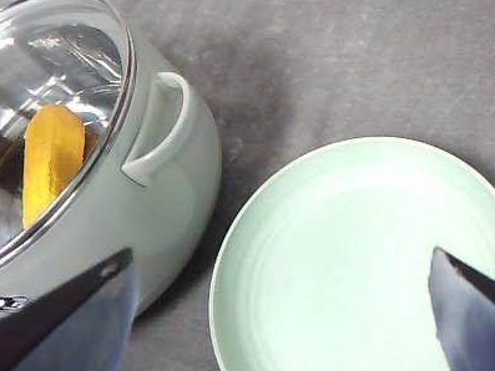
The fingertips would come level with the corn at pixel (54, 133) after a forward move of 0.302 m.
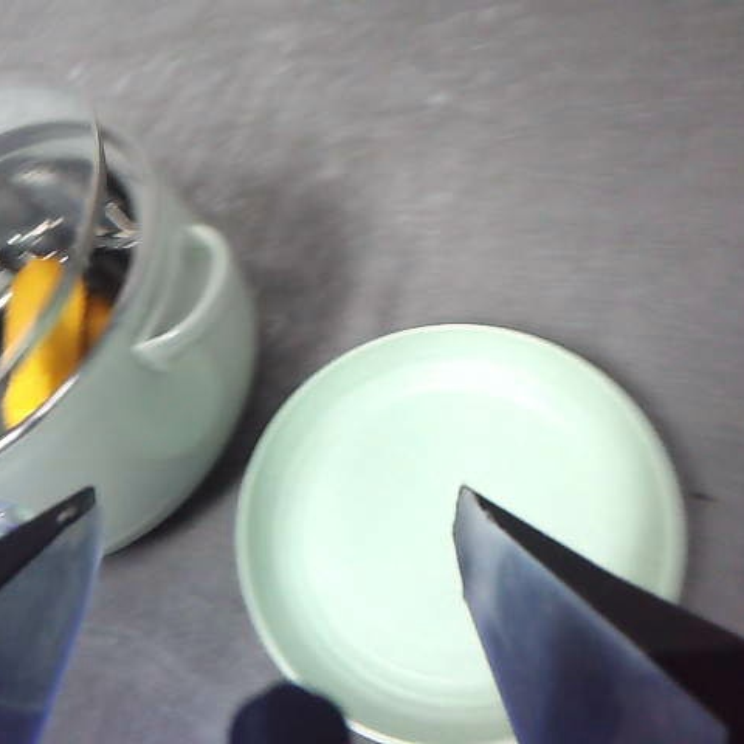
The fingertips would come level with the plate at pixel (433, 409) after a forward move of 0.222 m.
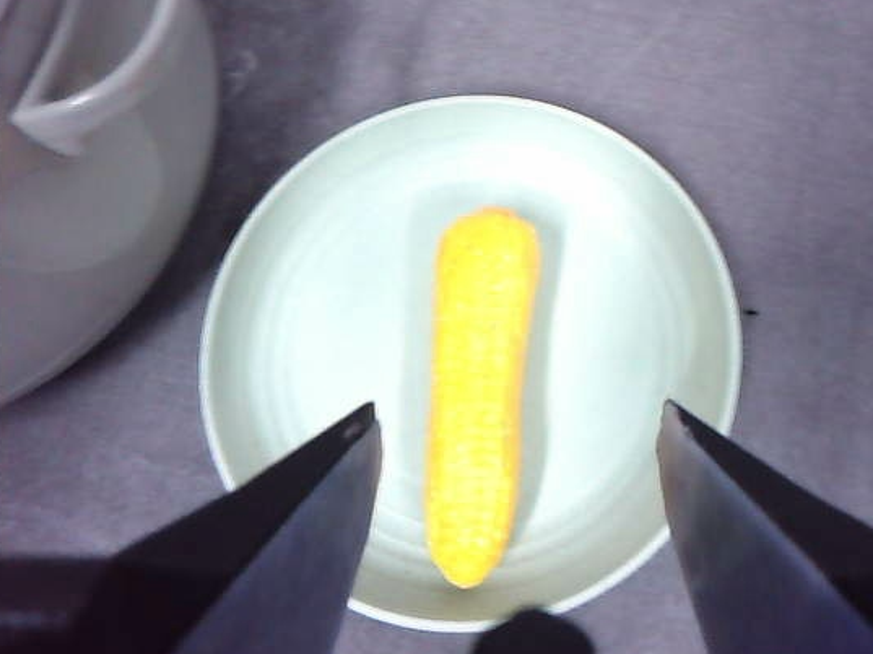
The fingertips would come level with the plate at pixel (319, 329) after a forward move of 0.156 m.
